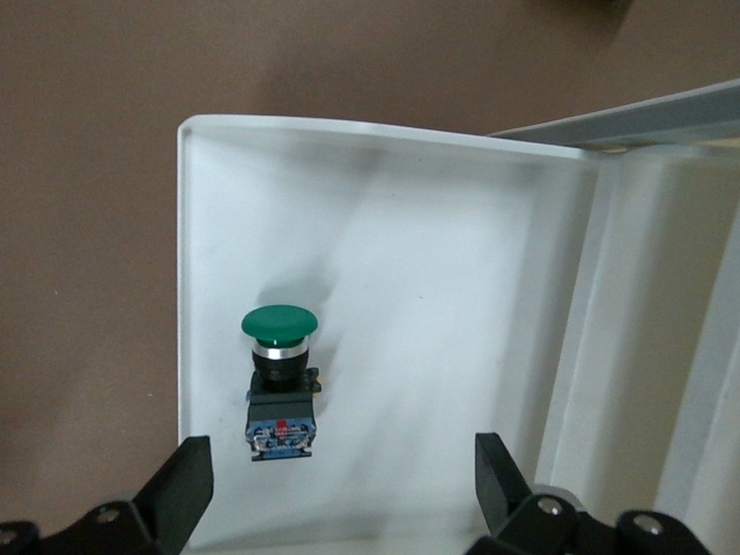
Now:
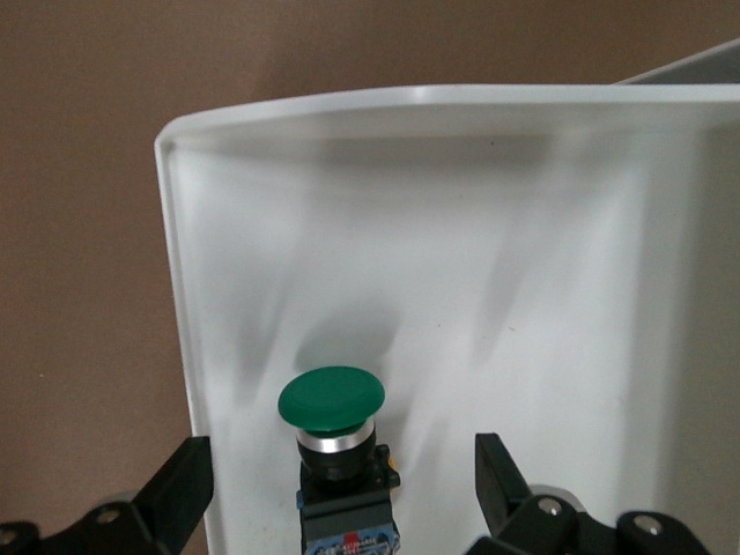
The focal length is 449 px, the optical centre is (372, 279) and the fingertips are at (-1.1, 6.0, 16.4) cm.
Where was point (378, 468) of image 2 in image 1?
[308, 380]
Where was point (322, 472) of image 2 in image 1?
[266, 373]
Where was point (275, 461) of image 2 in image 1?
[234, 370]
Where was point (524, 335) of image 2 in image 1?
[430, 303]
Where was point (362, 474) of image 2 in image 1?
[295, 380]
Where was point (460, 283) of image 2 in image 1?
[387, 258]
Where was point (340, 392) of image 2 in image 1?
[287, 318]
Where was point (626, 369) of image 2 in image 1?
[504, 340]
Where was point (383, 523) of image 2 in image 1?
[305, 416]
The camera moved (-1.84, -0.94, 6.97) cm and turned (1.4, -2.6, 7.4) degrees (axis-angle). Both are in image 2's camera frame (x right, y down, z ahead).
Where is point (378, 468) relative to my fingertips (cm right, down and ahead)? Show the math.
Match in image 1: (308, 380)
Lens distortion: small
Without the rotation = (308, 380) rotated by (-1.4, 2.6, -7.4) degrees = (343, 397)
Disparity in y = 397 − 468 = -71 px
Pixels from centre = 397 − 279 = 118 px
Depth = (focal length × move down − pixels from centre × move ahead) / disparity = (449 × (-0.94) − 118 × 6.97) / (-71) = (-422.06 − 822.46) / (-71) = -1244.52 / (-71) = 17.5 cm
Right of the camera = (x − centre x) × depth / focal length = (378 − 372) × 17.5 / 449 = 0.2 cm
Down from the camera = (y − centre y) × depth / focal length = (468 − 279) × 17.5 / 449 = 7.4 cm
Offset = (right, down, depth) − fingertips = (0.2, 7.4, 17.5) − (-1.1, 6.0, 16.4) = (1.3, 1.4, 1.1) cm
Between the fingers? maybe
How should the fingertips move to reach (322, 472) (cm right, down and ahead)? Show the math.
Match in image 1: (266, 373)
Lens distortion: small
Without the rotation = (266, 373) rotated by (-1.4, 2.6, -7.4) degrees = (300, 395)
Disparity in y = 395 − 472 = -77 px
Pixels from centre = 395 − 279 = 116 px
Depth = (focal length × move down − pixels from centre × move ahead) / disparity = (449 × (-0.94) − 116 × 6.97) / (-77) = (-422.06 − 808.52) / (-77) = -1230.58 / (-77) = 16.0 cm
Right of the camera = (x − centre x) × depth / focal length = (322 − 372) × 16.0 / 449 = -1.8 cm
Down from the camera = (y − centre y) × depth / focal length = (472 − 279) × 16.0 / 449 = 6.9 cm
Offset = (right, down, depth) − fingertips = (-1.8, 6.9, 16.0) − (-1.1, 6.0, 16.4) = (-0.7, 0.9, -0.4) cm
Between the fingers? yes
